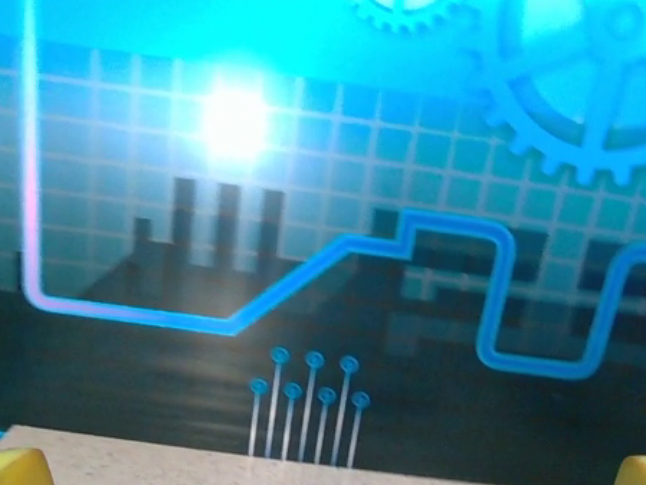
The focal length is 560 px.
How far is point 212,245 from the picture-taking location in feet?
1.84

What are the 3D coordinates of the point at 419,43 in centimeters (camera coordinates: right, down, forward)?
(8.7, -17.8, 51.5)

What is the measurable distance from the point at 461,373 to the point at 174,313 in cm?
30.8

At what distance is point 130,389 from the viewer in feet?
1.96

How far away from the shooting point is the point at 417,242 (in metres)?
0.56

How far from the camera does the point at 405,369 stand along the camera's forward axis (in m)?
0.59

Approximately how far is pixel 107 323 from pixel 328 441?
0.885 feet

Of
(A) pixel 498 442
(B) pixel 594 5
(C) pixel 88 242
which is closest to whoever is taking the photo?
(B) pixel 594 5

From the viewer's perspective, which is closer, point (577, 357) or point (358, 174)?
point (358, 174)

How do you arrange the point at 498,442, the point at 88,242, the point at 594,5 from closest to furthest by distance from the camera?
the point at 594,5 → the point at 88,242 → the point at 498,442

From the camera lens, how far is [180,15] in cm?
51.2

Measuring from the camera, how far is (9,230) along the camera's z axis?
0.56 meters

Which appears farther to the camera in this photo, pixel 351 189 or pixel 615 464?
pixel 615 464

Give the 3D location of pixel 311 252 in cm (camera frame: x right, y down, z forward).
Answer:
(-1.2, 1.1, 56.2)

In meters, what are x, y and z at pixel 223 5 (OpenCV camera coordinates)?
(-0.088, -0.210, 0.509)

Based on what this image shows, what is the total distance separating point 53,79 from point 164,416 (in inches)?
14.11

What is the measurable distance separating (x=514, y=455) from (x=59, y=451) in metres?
0.49

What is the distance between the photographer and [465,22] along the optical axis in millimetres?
509

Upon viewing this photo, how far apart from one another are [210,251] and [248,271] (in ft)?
0.14

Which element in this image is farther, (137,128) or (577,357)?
(577,357)

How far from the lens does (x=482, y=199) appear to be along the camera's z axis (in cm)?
54.7

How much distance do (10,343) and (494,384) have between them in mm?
519

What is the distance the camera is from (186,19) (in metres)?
0.51
